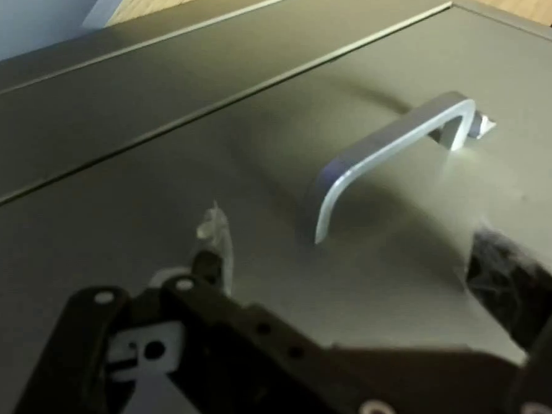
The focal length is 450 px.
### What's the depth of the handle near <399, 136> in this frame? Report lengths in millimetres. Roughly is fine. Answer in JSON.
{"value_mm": 173}

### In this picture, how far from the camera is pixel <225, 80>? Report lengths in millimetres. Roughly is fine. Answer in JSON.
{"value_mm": 258}

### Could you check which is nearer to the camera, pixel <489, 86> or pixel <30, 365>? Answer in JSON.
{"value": "pixel <30, 365>"}

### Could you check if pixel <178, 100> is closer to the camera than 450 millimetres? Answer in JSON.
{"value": true}

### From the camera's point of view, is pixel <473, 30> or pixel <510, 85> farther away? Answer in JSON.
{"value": "pixel <473, 30>"}

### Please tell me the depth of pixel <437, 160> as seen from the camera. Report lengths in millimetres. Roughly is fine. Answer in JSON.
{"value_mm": 213}

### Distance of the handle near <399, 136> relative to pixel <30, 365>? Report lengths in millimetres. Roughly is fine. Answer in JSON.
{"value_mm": 150}

